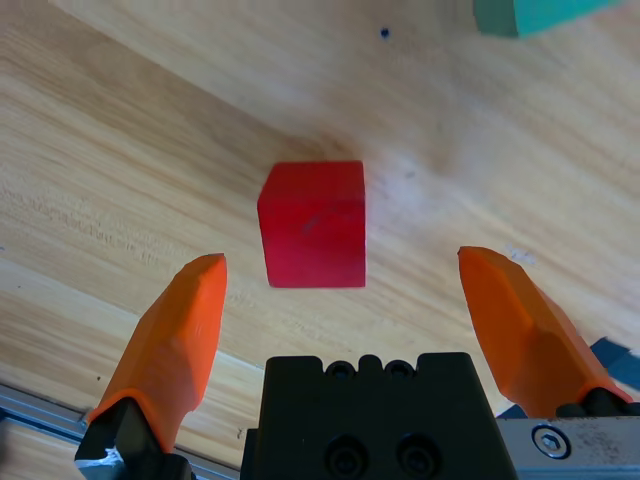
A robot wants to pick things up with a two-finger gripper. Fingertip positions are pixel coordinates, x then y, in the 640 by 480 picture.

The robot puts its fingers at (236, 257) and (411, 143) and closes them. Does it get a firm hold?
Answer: Yes

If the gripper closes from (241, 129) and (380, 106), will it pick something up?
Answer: No

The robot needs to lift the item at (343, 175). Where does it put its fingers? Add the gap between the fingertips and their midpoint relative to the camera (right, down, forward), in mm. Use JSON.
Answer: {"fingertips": [[248, 213], [390, 207]], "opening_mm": 59, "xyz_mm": [0, -13, 163]}

